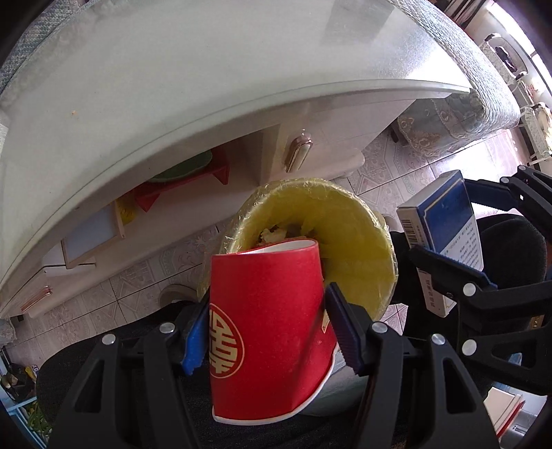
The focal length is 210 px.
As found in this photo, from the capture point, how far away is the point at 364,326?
76mm

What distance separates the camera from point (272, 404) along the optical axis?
0.072 meters

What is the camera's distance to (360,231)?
1.018ft

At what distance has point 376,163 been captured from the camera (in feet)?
1.985

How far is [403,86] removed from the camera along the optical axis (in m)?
0.119

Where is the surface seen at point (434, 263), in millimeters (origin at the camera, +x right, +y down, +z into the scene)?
(88, 17, 90)

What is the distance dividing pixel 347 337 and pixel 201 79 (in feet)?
0.518

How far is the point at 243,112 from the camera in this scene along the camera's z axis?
105mm

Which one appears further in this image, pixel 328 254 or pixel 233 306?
pixel 328 254

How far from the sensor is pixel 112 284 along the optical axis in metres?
0.505

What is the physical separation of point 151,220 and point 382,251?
1.535 feet

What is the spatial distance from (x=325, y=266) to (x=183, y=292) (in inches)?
14.53

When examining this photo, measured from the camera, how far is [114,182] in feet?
0.331

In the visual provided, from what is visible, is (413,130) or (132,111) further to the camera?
(413,130)

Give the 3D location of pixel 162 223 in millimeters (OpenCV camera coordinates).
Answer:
(-250, -21, 432)

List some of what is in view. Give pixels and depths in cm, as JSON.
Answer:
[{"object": "gold emblem", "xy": [226, 342], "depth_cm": 7.7}, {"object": "yellow plastic bag", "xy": [348, 235], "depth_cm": 35.0}]

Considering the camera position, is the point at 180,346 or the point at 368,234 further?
the point at 368,234

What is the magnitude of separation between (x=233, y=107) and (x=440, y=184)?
13.5 cm
